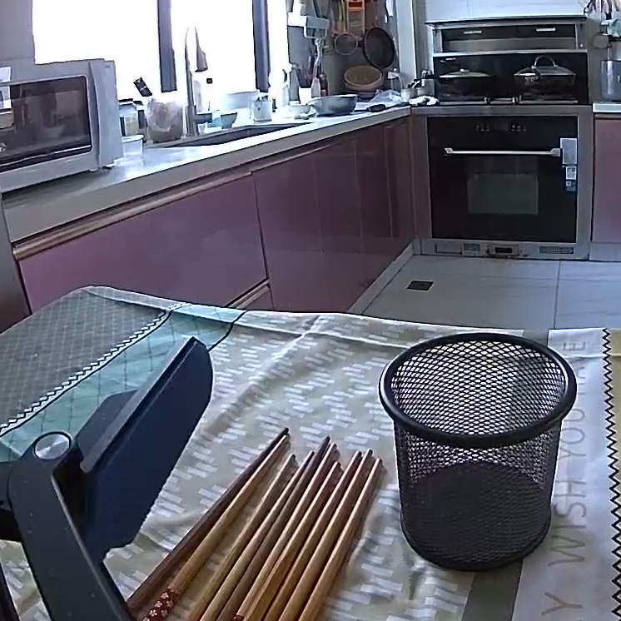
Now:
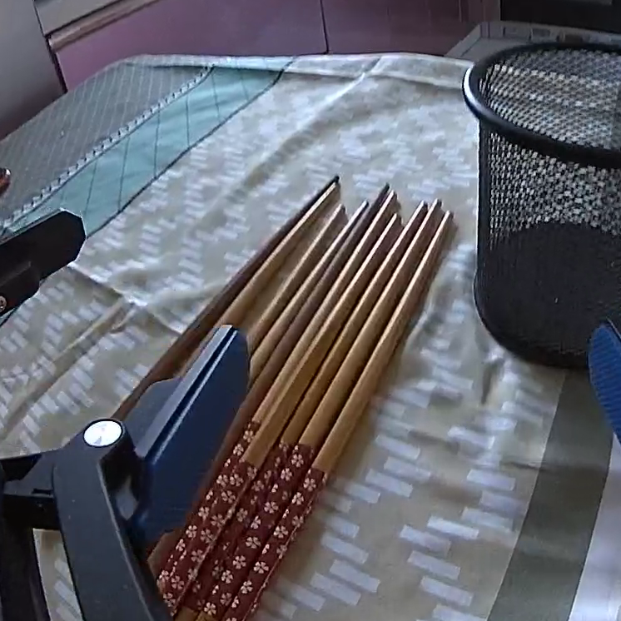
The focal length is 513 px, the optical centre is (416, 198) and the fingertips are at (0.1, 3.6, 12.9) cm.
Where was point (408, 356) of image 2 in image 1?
[352, 569]
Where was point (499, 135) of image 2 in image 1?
[407, 430]
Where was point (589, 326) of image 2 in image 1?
[489, 542]
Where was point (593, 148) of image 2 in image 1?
[474, 434]
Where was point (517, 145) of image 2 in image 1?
[421, 437]
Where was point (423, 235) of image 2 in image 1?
[358, 478]
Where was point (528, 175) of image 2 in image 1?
[430, 451]
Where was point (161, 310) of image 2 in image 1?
[150, 531]
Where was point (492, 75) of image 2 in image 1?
[401, 374]
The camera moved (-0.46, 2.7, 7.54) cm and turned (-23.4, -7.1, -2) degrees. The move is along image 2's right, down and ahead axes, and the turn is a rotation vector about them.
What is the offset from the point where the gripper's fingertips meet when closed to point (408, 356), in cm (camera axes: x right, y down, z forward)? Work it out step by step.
Match in image 1: (352, 569)
Lens distortion: too large to triangulate
Depth: about 19.3 cm
Right of the camera: about -0.3 cm
Down from the camera: about 6.2 cm
From the fingertips = (right, down, depth) - fingertips = (-0.3, 6.2, 19.3) - (0.1, 3.6, 12.9) = (-0.4, 2.6, 6.4) cm
If I closed now, would that point be between the fingertips? no
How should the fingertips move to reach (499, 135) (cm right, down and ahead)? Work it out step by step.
Match in image 1: (407, 430)
Lens distortion: too large to triangulate
Depth: about 14.3 cm
Right of the camera = (x - centre x) * depth / focal length = (499 - 416) * 14.3 / 513 = 2.3 cm
Down from the camera = (y - centre y) * depth / focal length = (135 - 198) * 14.3 / 513 = -1.8 cm
From the fingertips = (right, down, depth) - fingertips = (2.3, -1.8, 14.3) - (0.1, 3.6, 12.9) = (2.2, -5.4, 1.4) cm
If I closed now, would that point be between the fingertips? no
